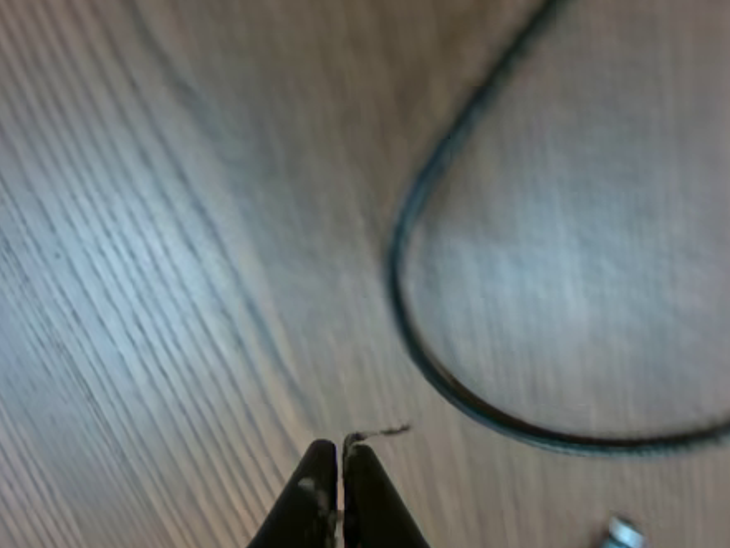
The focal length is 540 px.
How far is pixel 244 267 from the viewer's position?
0.175 m

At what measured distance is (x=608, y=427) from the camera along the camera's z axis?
7.28 inches

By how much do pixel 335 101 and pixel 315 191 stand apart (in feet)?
0.088

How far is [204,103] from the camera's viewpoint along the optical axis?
157 millimetres

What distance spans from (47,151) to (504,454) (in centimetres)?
18.5

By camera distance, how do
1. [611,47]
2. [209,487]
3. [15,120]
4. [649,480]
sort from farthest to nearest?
[209,487] > [649,480] > [15,120] > [611,47]

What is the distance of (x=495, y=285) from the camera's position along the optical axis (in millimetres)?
170

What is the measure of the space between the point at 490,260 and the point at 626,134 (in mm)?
51

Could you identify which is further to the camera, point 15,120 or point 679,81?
point 15,120

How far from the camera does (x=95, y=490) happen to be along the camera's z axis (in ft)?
0.723

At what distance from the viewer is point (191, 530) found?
8.81 inches

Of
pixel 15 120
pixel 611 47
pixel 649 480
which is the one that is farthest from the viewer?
pixel 649 480

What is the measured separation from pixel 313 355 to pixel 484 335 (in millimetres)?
58

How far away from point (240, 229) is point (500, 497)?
13.6 centimetres

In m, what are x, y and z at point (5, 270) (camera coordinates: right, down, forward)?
(-0.127, -0.001, 0.185)

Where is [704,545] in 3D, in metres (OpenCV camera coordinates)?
(0.126, 0.101, 0.201)

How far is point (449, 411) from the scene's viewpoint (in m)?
0.189

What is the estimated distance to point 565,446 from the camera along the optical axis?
19.0 centimetres

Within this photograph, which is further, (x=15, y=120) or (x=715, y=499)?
(x=715, y=499)

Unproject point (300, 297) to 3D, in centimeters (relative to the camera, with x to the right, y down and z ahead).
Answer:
(-2.1, 0.8, 17.7)

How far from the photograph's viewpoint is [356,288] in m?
0.174

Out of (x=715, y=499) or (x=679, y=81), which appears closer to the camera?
(x=679, y=81)

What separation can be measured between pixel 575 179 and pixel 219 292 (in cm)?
11.6
